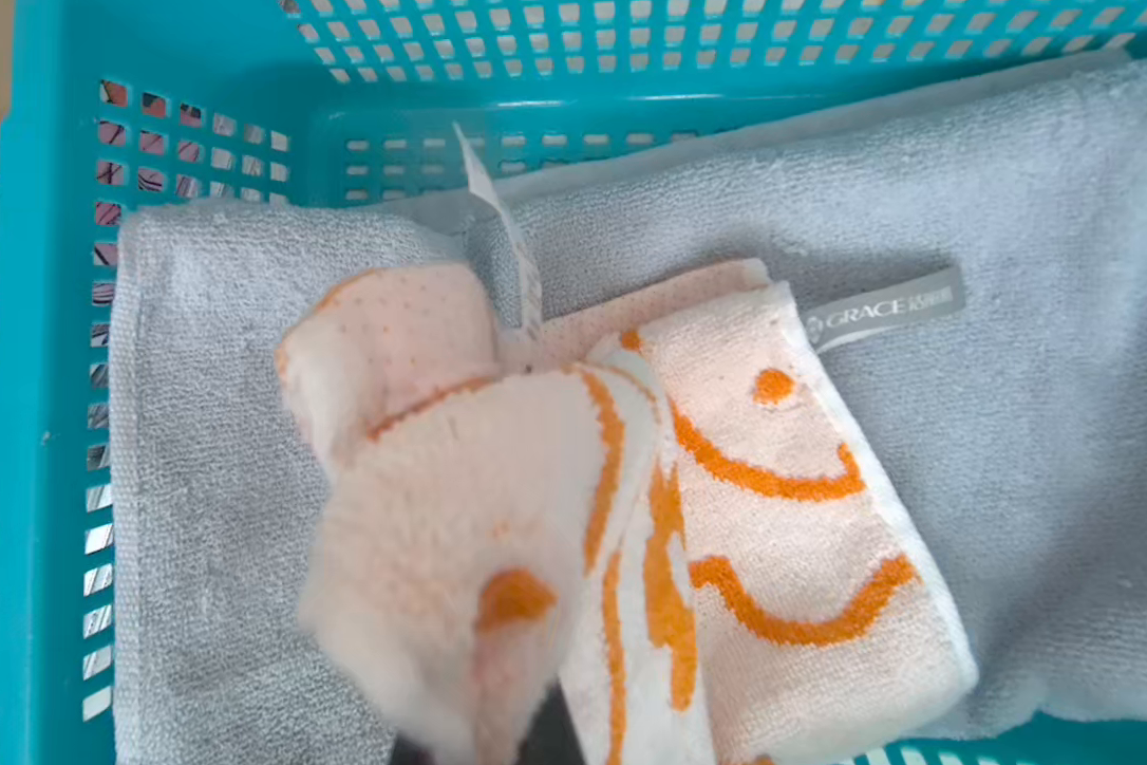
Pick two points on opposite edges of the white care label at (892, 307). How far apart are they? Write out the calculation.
True span ≈ 4.5 cm
Endpoints: (807, 332), (962, 287)
Span in the image = √((962 - 807)² + (332 - 287)²) = 161 px
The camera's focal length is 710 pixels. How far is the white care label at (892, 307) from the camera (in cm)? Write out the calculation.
Depth = focal length · true span / span in the image = 710 · 4.5 / 161 = 19.8 cm
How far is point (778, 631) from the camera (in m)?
0.20
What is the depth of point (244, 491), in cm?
18.9
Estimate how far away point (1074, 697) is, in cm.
19.2
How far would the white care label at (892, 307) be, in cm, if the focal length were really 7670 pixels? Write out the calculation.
Depth = focal length · true span / span in the image = 7670 · 4.5 / 161 = 214.4 cm
